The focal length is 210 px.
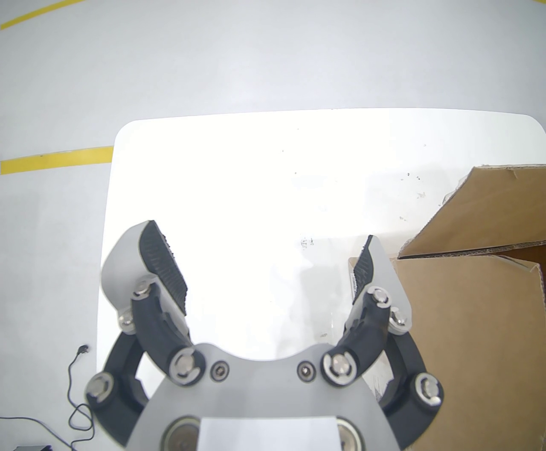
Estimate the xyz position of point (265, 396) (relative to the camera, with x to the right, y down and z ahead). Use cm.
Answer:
(0.0, 4.6, 5.3)

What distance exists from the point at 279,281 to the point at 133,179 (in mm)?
333

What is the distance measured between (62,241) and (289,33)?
79.9 centimetres

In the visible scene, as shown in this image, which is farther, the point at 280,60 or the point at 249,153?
the point at 280,60

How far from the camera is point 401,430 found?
57 mm

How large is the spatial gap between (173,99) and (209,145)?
8.94 inches

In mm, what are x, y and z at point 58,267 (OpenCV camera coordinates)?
(-455, 90, 418)

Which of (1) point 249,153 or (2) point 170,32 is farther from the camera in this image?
(2) point 170,32

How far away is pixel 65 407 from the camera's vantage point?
33.9 centimetres

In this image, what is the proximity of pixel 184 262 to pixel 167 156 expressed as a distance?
21.1 cm

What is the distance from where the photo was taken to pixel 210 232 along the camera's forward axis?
0.351 m

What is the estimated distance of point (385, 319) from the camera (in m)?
0.076

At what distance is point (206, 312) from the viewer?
0.342 m

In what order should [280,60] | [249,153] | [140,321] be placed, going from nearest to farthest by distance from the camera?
[140,321], [249,153], [280,60]

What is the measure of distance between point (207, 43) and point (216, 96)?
0.698ft

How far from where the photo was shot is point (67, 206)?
1.488 feet

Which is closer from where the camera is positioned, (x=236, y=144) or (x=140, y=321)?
(x=140, y=321)

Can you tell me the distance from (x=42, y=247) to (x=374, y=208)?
72.4 centimetres

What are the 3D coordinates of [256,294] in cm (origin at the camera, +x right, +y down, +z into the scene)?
(-1.4, 11.0, 33.1)

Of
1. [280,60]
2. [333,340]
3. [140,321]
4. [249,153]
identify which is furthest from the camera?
[280,60]

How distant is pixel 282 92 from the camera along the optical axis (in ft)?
1.606

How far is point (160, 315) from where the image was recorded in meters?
0.073

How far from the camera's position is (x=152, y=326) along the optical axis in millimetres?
69
